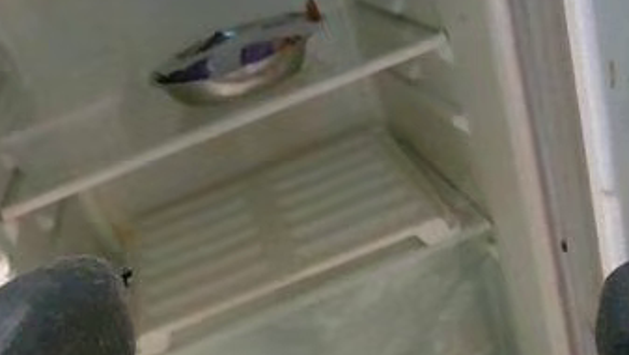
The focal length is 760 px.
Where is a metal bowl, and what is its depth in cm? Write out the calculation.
Pixel: (224, 60)
Opposite edges: (165, 89), (321, 26)
Size in pixels = √((321 - 165)² + (89 - 26)²) = 168 px
Real size ≈ 13.8 cm
Distance from the camera = focal length · real size / size in pixels = 760 · 13.8 / 168 = 62.4 cm
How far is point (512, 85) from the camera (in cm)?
52.8
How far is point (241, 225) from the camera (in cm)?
78.1
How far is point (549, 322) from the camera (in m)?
0.646
